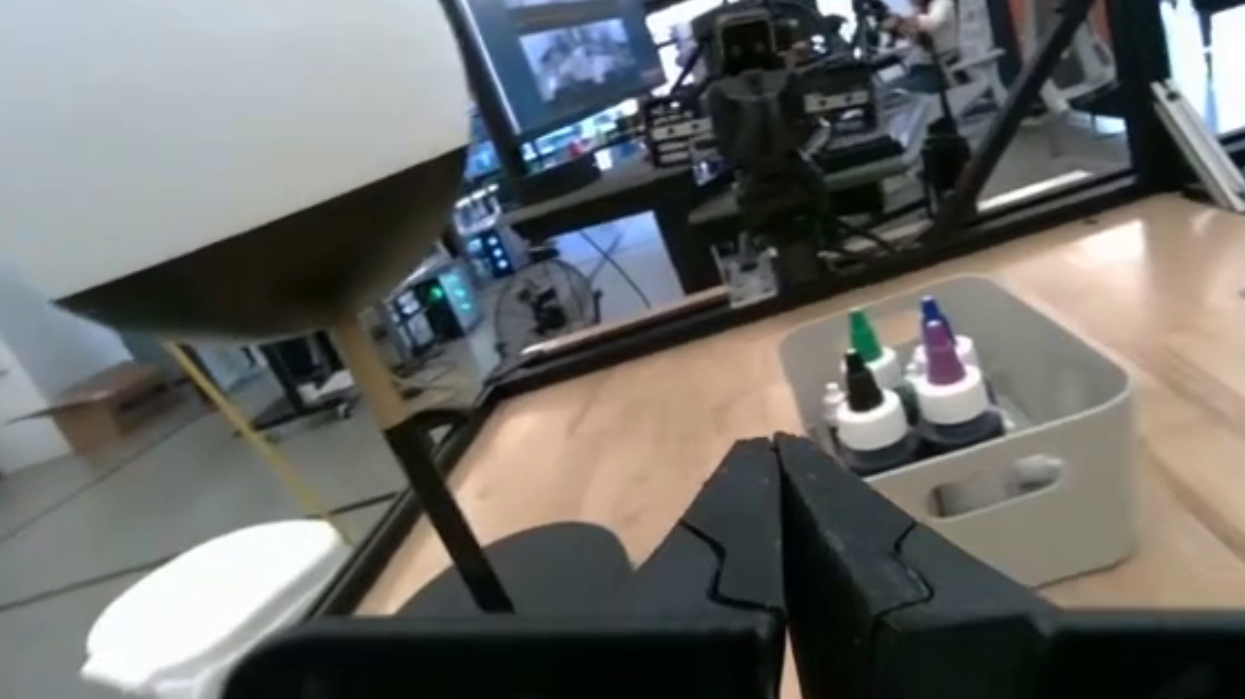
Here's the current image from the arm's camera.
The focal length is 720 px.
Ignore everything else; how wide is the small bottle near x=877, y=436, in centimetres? 2.8 cm.
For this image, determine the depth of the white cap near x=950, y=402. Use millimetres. 291 mm.
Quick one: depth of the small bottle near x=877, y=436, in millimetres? 294 mm.
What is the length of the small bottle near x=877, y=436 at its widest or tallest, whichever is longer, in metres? 0.041 m.
